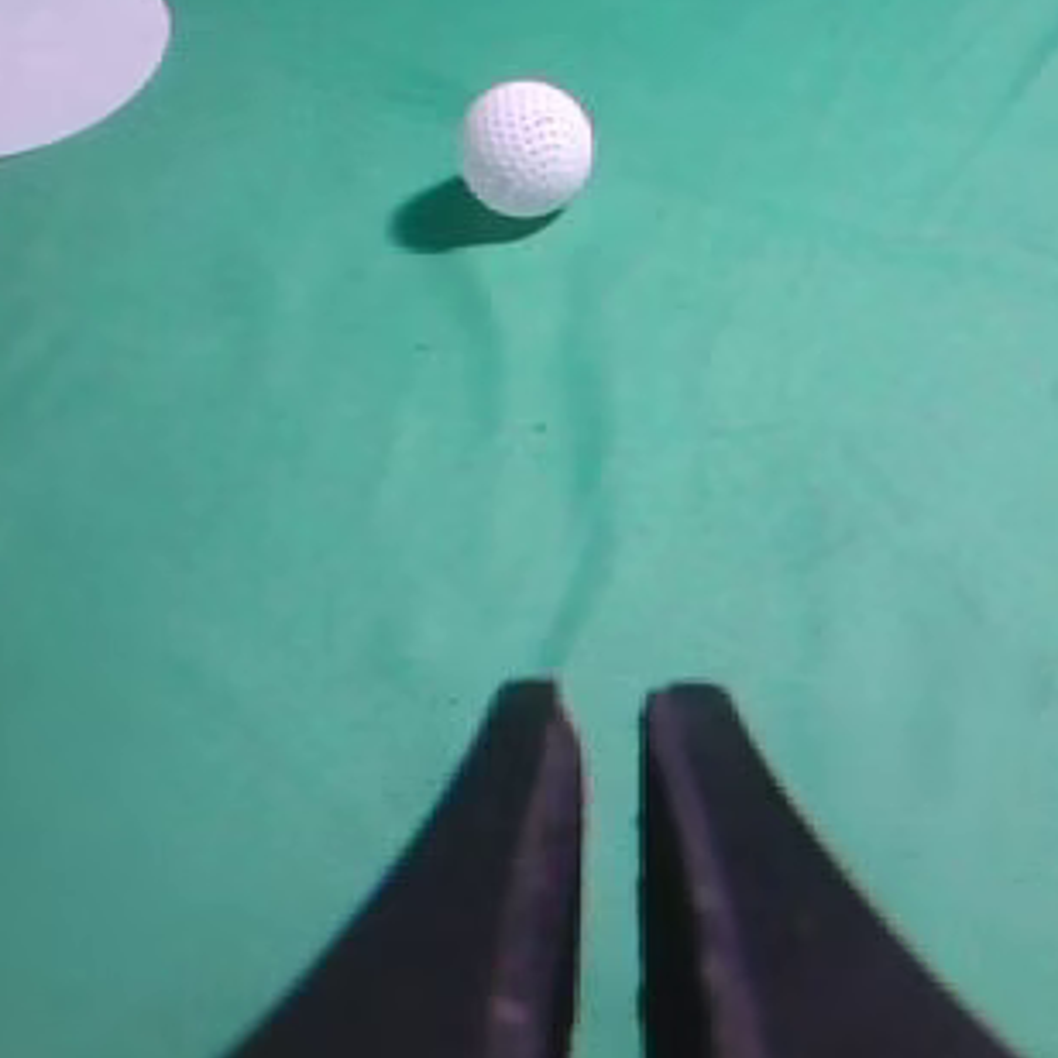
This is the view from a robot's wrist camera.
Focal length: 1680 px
Q1. To get to the small white dimpled golf ball, must the round white plate seen at (18, 56) move right or left in the picture?
A1. right

Q2. I need to know whether the small white dimpled golf ball is too wide for fingers that open to 0.07 m. Is it?
A2. no

